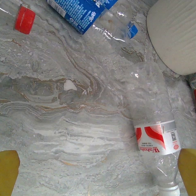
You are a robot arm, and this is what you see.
- Taking 80 mm as the threshold, is the loose red cap at (25,19) beyond it from the camera? Return a boolean.
- true
- What is the true 3D distance from the spot at (101,45) to the loose red cap at (25,19)?
- Approximately 153 mm.
- What depth does the camera see the bin wall at (187,32) at?
- It's 333 mm away.
- What distance is the red-and-white label at (154,130) from the camera at?
- Around 250 mm.
- how far away is the spot at (136,183) from the camera in this shot
- 271 mm from the camera.
- I need to know which of the spot at (126,125) and the spot at (54,149) is farther from the camera.
- I think the spot at (126,125).
